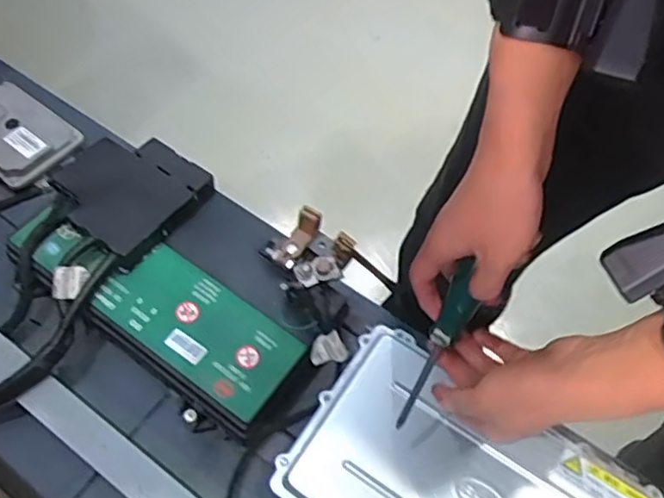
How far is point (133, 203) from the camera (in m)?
0.721
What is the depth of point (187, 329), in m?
0.678
